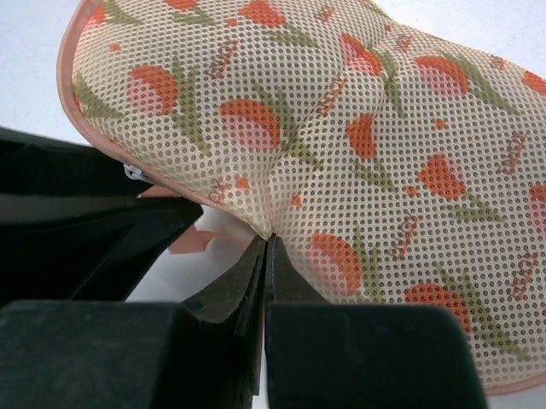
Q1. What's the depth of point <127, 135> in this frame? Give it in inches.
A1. The depth is 5.5 inches.

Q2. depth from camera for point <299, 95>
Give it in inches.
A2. Estimated at 5.9 inches.

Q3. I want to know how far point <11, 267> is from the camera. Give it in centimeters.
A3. Point <11, 267> sits about 10.5 centimeters away.

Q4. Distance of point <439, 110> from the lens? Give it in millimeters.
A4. That's 159 millimeters.

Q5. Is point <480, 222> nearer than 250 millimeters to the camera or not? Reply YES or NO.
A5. YES.

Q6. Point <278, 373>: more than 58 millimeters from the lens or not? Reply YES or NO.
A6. NO.

